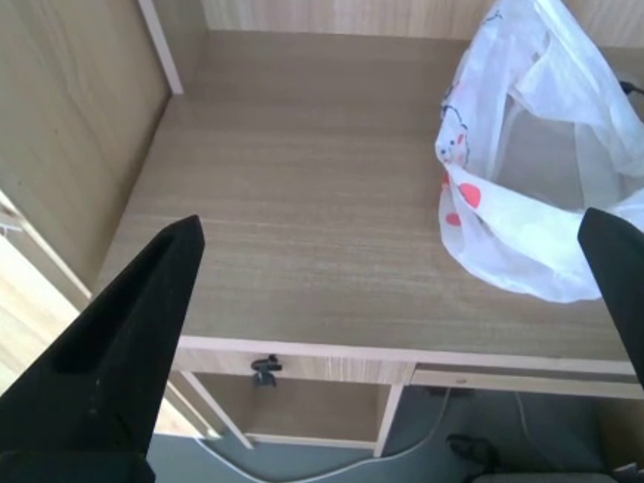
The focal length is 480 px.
The surface at (624, 294) and the surface at (479, 21): which is further from the camera? -> surface at (479, 21)
distance camera the surface at (139, 222)
I need it in m. Leave out the unit. -> 0.512
Is the camera closer to the surface at (421, 415) than to the surface at (164, 130)? (Y/N) -> N.
which is deeper the surface at (494, 70) or the surface at (640, 352) -> surface at (494, 70)
Can you estimate how far the surface at (139, 222) is from the surface at (494, 70), in m? Leave out the unit. -> 0.395
Based on this photo, what's the distance between the surface at (640, 352) and the surface at (479, 21), in m? Leave out the unit. -> 0.649
Next, the distance between the surface at (421, 415) and the surface at (164, 130). I need it in m. Leave out the unit. -> 0.802
